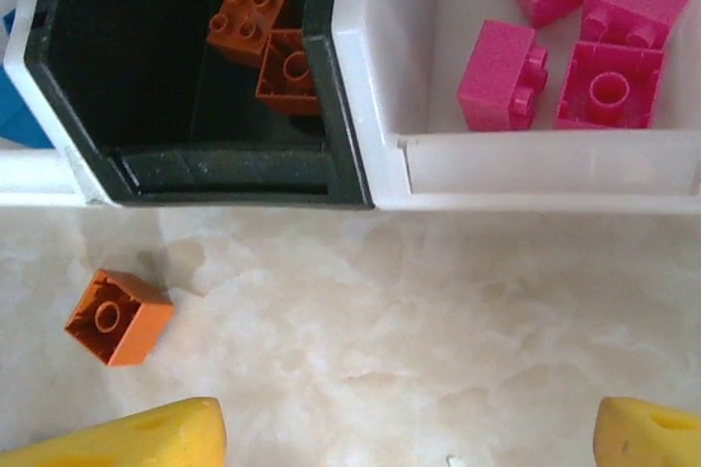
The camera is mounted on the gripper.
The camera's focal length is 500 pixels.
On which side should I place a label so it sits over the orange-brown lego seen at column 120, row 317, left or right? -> left
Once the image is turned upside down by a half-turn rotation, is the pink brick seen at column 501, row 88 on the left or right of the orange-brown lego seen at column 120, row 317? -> left
